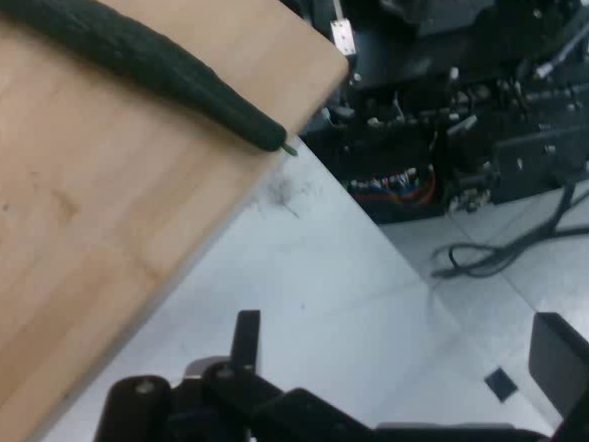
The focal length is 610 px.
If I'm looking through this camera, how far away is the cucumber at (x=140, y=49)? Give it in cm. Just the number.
35.9

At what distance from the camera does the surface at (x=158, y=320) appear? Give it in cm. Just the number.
39.1

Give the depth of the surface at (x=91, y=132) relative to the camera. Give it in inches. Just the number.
15.4

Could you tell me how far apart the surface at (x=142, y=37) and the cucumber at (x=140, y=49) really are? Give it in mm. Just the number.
8

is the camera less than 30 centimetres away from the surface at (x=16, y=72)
no

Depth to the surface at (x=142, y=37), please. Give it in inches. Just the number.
14.2

